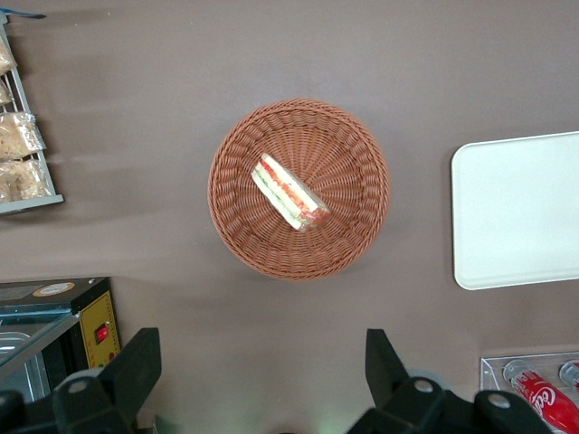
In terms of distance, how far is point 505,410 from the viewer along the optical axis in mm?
91

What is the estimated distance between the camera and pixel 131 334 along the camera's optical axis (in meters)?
0.672

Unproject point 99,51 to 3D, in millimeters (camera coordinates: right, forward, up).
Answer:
(-320, 577, 283)

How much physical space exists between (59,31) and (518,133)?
78.7 centimetres

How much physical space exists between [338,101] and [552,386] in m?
0.604

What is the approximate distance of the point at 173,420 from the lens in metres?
0.707

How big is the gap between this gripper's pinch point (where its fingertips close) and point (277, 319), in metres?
0.519

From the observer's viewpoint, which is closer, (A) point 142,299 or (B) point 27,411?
(B) point 27,411

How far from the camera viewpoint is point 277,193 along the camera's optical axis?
527mm

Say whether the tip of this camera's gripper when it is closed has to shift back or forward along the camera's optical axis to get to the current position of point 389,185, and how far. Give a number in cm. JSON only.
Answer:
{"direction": "forward", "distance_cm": 39.8}

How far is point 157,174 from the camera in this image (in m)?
0.615

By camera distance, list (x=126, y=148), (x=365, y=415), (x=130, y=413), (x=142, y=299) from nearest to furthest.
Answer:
1. (x=365, y=415)
2. (x=130, y=413)
3. (x=126, y=148)
4. (x=142, y=299)

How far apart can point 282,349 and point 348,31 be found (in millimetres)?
578

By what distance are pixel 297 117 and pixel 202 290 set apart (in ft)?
1.168

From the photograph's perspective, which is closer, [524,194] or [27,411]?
[27,411]

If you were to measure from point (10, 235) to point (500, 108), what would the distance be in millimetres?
896

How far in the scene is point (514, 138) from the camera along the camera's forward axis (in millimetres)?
597

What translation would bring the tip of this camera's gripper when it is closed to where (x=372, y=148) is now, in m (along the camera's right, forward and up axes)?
(0.137, 0.383, 0.166)

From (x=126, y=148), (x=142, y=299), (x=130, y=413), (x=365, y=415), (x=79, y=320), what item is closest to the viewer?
(x=365, y=415)

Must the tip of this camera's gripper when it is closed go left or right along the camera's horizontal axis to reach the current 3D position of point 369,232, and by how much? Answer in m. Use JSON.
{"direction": "right", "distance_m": 0.140}

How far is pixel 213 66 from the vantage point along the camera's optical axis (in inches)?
22.86

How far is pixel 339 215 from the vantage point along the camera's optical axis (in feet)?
2.011

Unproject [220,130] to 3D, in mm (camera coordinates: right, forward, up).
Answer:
(-123, 600, 156)

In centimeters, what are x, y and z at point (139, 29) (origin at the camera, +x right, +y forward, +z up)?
(-24.9, 57.1, 31.5)

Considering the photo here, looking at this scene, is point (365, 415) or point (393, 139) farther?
point (393, 139)

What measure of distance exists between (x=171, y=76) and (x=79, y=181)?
248 millimetres

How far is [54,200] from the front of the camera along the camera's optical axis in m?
0.596
